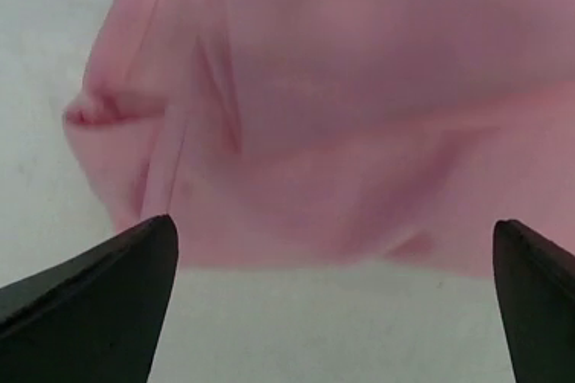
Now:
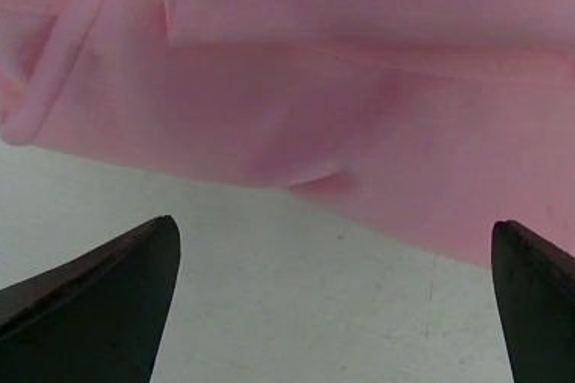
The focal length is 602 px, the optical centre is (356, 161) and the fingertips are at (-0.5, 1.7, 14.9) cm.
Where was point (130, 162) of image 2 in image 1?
[237, 266]
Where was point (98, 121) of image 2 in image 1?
[202, 237]
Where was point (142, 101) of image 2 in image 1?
[234, 212]
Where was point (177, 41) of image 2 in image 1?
[250, 156]
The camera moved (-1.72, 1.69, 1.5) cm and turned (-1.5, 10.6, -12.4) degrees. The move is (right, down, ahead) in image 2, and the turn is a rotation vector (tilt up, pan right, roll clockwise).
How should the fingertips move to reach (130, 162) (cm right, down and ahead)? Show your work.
Same point in image 1: (237, 266)
Lens distortion: small
With the camera's turn undone = (237, 266) rotated by (1.5, -10.6, 12.4) degrees = (97, 214)
Parallax in y = 214 - 162 = 52 px
Pixels from centre = 214 - 161 = 53 px
Depth = (focal length * move down - pixels from centre * move ahead) / parallax = (602 * 1.69 - 53 * 1.5) / 52 = (1017.38 - 79.5) / 52 = 937.88 / 52 = 18.0 cm
Right of the camera = (x - centre x) * depth / focal length = (130 - 356) * 18.0 / 602 = -6.8 cm
Down from the camera = (y - centre y) * depth / focal length = (162 - 161) * 18.0 / 602 = 0.0 cm
Offset = (right, down, depth) - fingertips = (-6.8, 0.0, 18.0) - (-0.5, 1.7, 14.9) = (-6.3, -1.7, 3.1) cm
Between the fingers? no
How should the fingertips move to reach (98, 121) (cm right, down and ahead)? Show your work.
Same point in image 1: (202, 237)
Lens distortion: small
With the camera's turn undone = (202, 237) rotated by (1.5, -10.6, 12.4) degrees = (65, 176)
Parallax in y = 176 - 121 = 55 px
Pixels from centre = 176 - 161 = 15 px
Depth = (focal length * move down - pixels from centre * move ahead) / parallax = (602 * 1.69 - 15 * 1.5) / 55 = (1017.38 - 22.5) / 55 = 994.88 / 55 = 18.1 cm
Right of the camera = (x - centre x) * depth / focal length = (98 - 356) * 18.1 / 602 = -7.8 cm
Down from the camera = (y - centre y) * depth / focal length = (121 - 161) * 18.1 / 602 = -1.2 cm
Offset = (right, down, depth) - fingertips = (-7.8, -1.2, 18.1) - (-0.5, 1.7, 14.9) = (-7.3, -2.9, 3.2) cm
Between the fingers? no
